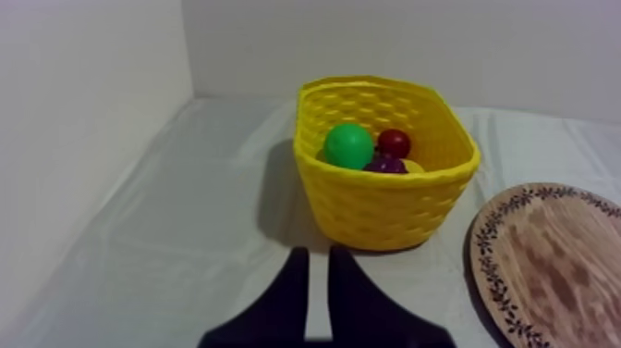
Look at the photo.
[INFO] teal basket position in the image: teal basket not found
[INFO] farther item, point (25, 197) vs point (104, 238): point (104, 238)
[INFO] point (149, 18) to point (560, 229) straight line: 732mm
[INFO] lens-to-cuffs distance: no cuffs in this image
